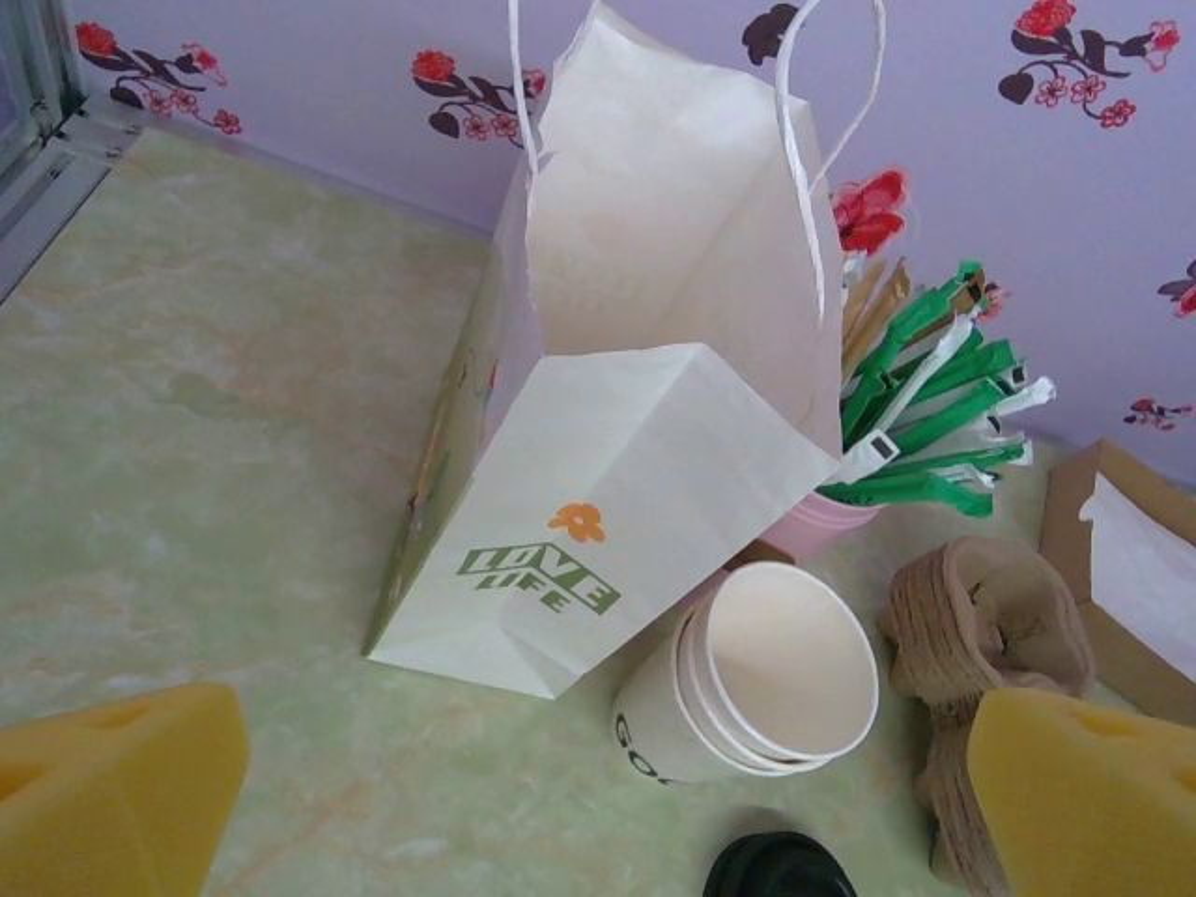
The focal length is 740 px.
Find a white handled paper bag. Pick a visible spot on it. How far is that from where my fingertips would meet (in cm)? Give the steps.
Where the fingertips would meet: at (606, 677), depth ≈ 9.5 cm
White handled paper bag: at (638, 410), depth ≈ 23.8 cm
Forward = object depth - fingertip depth = 23.8 - 9.5 = 14.3 cm
Right of the fingertips ≈ 1.2 cm
Down from the fingertips ≈ -4.2 cm
Straight-line distance = √(forward² + right² + down²) = √(14.3² + 1.2² + (-4.2)²) = 15.0 cm
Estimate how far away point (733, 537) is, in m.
0.256
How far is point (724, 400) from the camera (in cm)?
22.3
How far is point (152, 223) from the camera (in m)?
0.488
